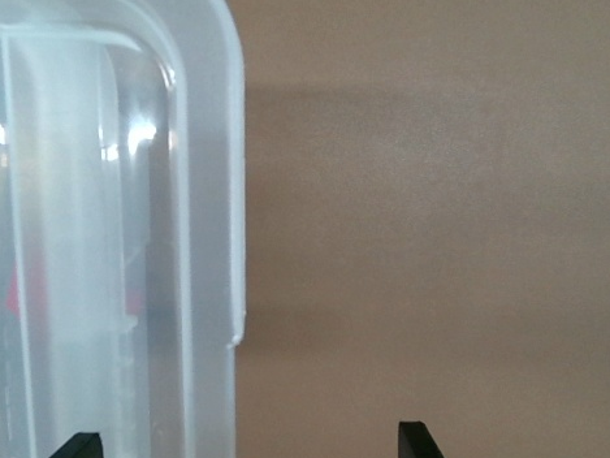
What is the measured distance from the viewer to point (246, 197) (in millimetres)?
305

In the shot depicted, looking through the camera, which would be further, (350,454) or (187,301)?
(350,454)

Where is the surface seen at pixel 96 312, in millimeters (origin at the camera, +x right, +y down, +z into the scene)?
(-125, 50, 295)

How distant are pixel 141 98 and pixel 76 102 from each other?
37 mm

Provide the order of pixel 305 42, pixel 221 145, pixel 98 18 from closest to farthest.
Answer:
pixel 221 145 < pixel 98 18 < pixel 305 42

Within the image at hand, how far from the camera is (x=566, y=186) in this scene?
0.318m

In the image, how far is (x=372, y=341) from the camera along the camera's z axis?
0.322 m

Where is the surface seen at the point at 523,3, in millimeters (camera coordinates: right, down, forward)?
(127, -132, 302)

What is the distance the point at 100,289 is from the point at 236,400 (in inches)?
4.36

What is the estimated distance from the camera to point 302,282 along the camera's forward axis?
1.031ft

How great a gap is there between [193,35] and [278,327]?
0.176 meters

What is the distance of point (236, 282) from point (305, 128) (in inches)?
5.05

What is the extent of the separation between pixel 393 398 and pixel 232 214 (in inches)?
7.54

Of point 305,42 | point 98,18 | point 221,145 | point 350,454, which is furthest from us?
point 350,454

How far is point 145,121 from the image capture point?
280 mm

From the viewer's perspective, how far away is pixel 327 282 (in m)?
0.315

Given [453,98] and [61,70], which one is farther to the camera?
[453,98]

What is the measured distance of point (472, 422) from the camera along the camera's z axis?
0.334 m

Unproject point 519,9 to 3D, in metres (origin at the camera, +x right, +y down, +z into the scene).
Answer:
(0.125, -0.128, 0.303)

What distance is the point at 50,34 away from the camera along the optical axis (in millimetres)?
266

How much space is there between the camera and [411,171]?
1.018 ft

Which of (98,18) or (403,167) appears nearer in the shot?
(98,18)

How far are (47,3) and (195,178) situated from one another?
136mm
